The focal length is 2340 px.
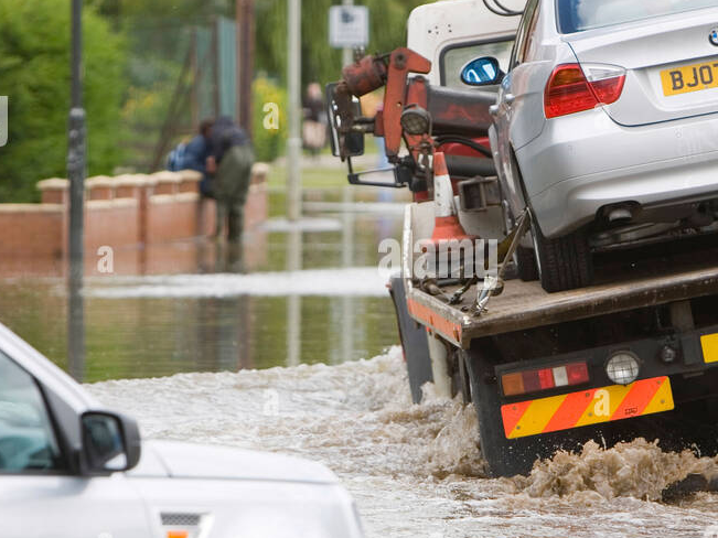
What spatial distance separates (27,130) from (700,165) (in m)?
24.0

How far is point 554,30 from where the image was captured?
1037 centimetres

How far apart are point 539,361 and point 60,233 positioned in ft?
66.4

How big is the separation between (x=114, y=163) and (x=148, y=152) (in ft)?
10.1

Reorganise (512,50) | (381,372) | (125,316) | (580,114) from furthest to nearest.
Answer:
(125,316)
(381,372)
(512,50)
(580,114)

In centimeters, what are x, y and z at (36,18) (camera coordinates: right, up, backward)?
(-452, 352, -3315)

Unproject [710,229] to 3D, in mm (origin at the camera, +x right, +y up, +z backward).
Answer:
(1599, 178, -10614)

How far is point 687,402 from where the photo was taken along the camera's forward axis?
34.2ft

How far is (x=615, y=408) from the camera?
31.9 ft

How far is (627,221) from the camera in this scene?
405 inches

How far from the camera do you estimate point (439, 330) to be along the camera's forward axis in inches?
413

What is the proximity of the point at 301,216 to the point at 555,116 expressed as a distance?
31012 mm

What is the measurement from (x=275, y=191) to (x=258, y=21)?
4.06 metres

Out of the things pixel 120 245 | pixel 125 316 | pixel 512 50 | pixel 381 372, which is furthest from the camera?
pixel 120 245

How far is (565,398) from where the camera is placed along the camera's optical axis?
979cm

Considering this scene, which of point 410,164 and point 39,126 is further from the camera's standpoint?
point 39,126

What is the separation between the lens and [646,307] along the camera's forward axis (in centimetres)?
982

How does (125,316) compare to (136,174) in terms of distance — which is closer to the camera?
(125,316)

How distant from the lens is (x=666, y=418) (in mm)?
10410

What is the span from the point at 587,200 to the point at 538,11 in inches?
52.0

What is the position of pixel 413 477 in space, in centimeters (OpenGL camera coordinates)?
(26, -100, -1119)

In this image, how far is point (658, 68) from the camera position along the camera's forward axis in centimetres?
989
